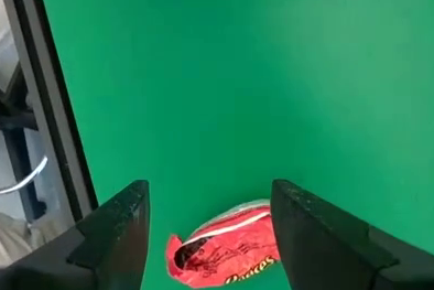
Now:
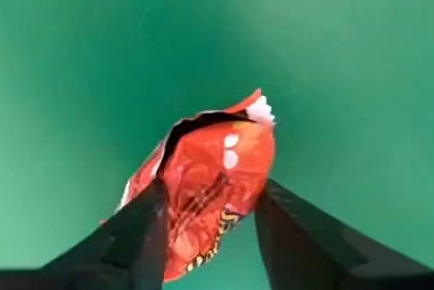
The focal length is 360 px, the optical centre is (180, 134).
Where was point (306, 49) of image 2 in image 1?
[404, 188]
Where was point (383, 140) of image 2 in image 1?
out of view
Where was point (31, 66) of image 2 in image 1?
[234, 160]
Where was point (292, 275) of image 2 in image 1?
on the gripper
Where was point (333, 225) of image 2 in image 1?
on the gripper
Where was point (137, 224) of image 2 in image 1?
on the gripper
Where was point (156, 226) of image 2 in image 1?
on the gripper
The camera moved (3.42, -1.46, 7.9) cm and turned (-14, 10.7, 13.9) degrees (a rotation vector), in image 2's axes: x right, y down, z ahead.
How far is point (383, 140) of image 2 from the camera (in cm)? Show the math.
Same point in image 1: out of view, so can't triangulate
Depth ≈ 11.3 cm
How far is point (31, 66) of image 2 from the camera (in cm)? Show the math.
Same point in image 1: (234, 160)
Lens distortion: small
Without the rotation = (234, 160) rotated by (14, -10.7, -13.9) degrees = (161, 66)
Disparity in x = 161 - 31 = 130 px
Pixels from centre = 161 - 180 = -19 px
Depth = (focal length × move right - pixels from centre × move ahead) / disparity = (360 × 3.42 - (-19) × 7.9) / 130 = (1231.2 - (-150.1)) / 130 = 1381.3 / 130 = 10.6 cm
